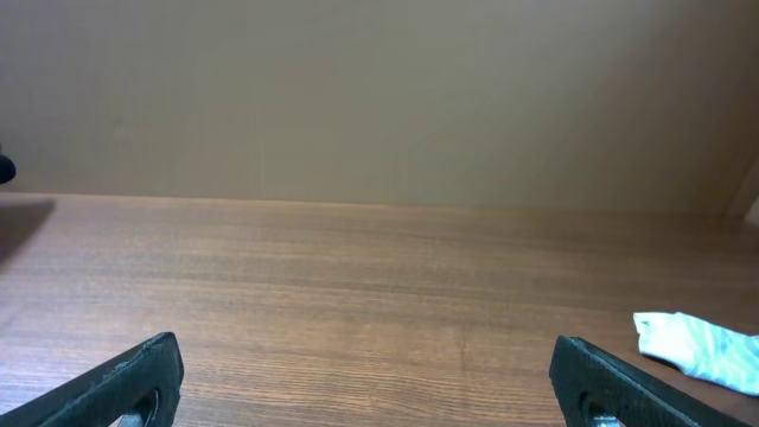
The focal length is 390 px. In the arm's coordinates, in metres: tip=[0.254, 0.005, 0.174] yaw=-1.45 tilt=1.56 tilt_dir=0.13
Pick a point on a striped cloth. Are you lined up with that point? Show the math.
Striped cloth: at (713, 351)
Going straight down, the gripper lands: below the image
Error right in the image ≈ 0.291 m
Error up in the image ≈ 0.178 m
Image right, in the arm's axes = (cos(yaw), sin(yaw)) = (cos(-1.45), sin(-1.45)) = (0.121, -0.993)
Image up, in the arm's axes = (-sin(yaw), cos(yaw)) = (0.993, 0.121)
Move = error right * image right + error up * image up = 0.291 * (0.121, -0.993) + 0.178 * (0.993, 0.121) = (0.212, -0.267) m
Goal = tip + move = (0.254, 0.005) + (0.212, -0.267) = (0.466, -0.262) m
Distance to move = sqrt(0.212^2 + (-0.267)^2) = 0.341 m
Lined up (within 0.02 m)? 0.341 >= 0.02, so no
